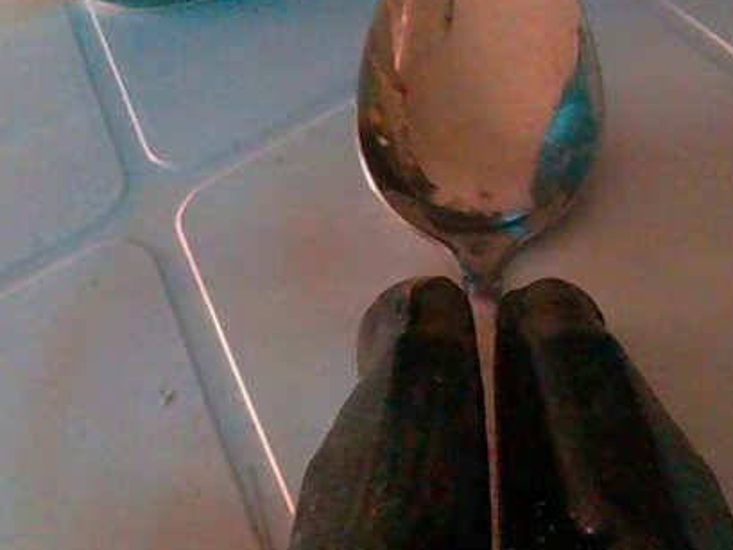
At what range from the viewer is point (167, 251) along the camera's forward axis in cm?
12.2

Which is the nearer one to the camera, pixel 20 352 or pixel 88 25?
pixel 20 352

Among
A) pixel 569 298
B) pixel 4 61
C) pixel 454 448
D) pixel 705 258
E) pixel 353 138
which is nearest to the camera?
pixel 454 448

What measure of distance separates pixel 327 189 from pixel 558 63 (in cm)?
4.3

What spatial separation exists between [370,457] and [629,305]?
0.194 feet

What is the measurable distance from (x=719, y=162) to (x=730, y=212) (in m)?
0.01

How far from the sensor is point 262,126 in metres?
0.14

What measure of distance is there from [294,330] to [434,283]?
2.5cm

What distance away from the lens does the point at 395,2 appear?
0.12 metres

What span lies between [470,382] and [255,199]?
0.209ft

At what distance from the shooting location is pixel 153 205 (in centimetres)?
12.7

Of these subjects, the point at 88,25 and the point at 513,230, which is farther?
the point at 88,25

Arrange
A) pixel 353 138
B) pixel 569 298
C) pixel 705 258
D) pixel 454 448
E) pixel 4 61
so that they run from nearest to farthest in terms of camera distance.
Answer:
pixel 454 448
pixel 569 298
pixel 705 258
pixel 353 138
pixel 4 61

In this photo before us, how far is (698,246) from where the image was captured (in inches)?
4.41

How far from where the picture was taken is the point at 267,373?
0.354 ft

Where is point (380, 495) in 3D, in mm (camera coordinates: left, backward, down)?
(-1, -61, 18)

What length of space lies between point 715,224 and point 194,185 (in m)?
0.09

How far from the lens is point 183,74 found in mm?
145

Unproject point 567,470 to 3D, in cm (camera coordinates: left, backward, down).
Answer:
(-1.7, -6.2, 1.7)

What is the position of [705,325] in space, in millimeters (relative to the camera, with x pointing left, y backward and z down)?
(-50, -105, 7)

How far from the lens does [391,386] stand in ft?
0.24

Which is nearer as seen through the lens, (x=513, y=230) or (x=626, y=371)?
(x=626, y=371)

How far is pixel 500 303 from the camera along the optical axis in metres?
0.10
